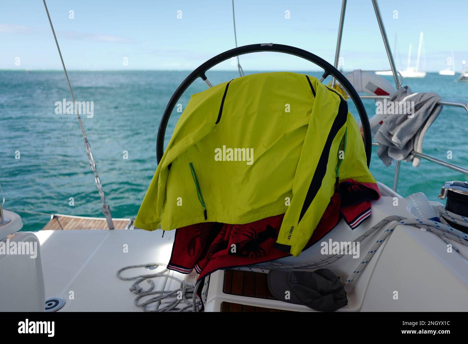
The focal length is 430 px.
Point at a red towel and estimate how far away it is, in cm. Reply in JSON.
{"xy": [261, 233], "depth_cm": 153.4}
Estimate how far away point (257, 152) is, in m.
1.486
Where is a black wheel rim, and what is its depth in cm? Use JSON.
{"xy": [265, 48], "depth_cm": 183.7}
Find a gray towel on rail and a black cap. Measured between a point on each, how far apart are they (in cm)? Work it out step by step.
Gray towel on rail: pixel (406, 125), depth ≈ 238.0 cm
Black cap: pixel (308, 288), depth ≈ 146.9 cm
Offset across the image ≈ 95.4 cm
Depth offset = 238.0 - 146.9 = 91.1 cm
Total distance = sqrt(offset across the image^2 + depth offset^2) = sqrt(95.4^2 + 91.1^2) = 131.9 cm
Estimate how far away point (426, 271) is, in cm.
119.4
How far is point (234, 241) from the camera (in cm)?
153.9
